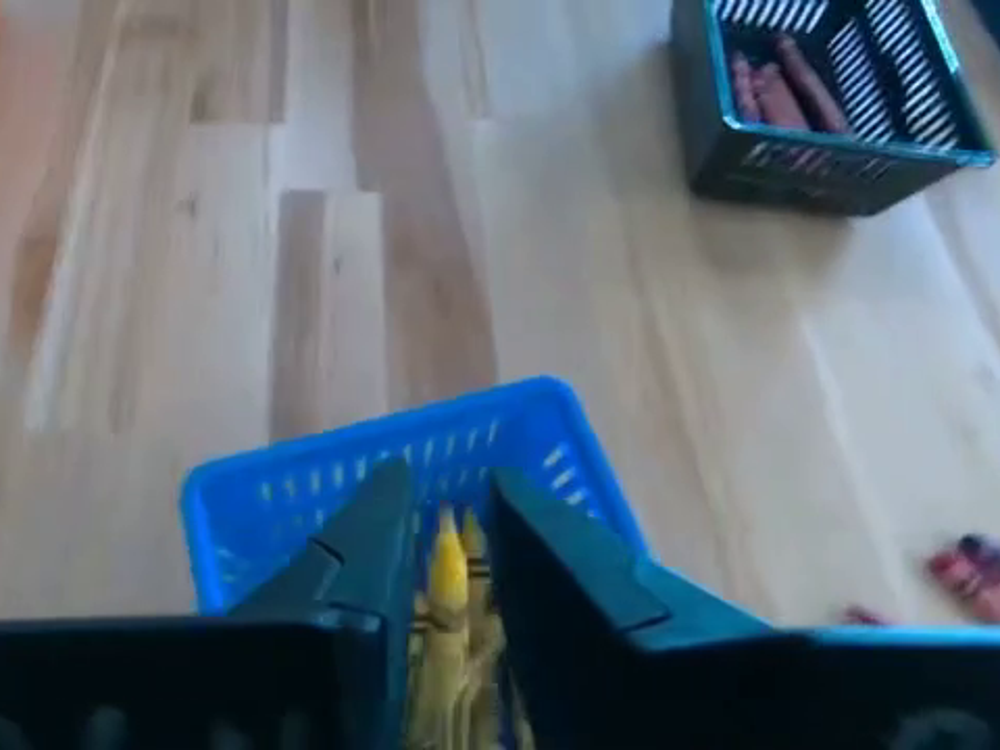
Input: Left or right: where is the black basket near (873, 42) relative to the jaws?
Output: Right
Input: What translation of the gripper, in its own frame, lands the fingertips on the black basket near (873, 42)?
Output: Right: 22.5 cm, up: 9.4 cm, forward: 27.6 cm
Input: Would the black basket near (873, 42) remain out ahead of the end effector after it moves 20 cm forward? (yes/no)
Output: Yes
